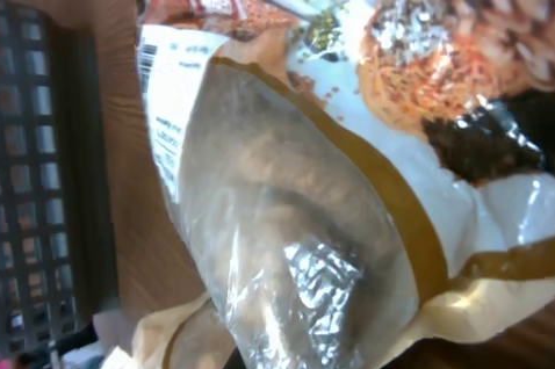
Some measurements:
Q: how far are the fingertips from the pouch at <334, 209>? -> ~4.2 centimeters
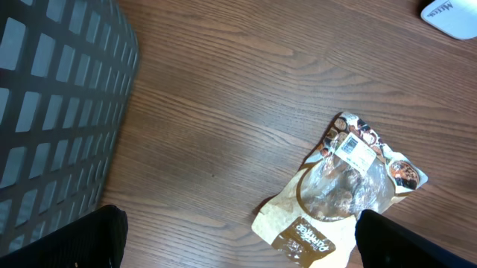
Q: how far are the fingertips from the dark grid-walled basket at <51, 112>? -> ~17.1 centimeters
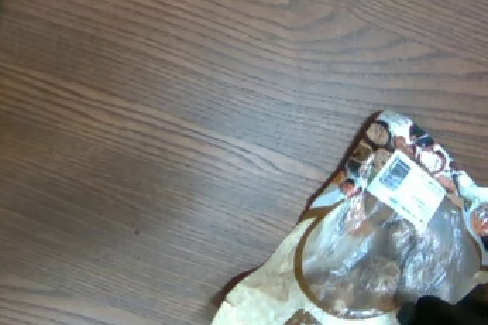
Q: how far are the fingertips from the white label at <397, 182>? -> ~30.1 centimeters
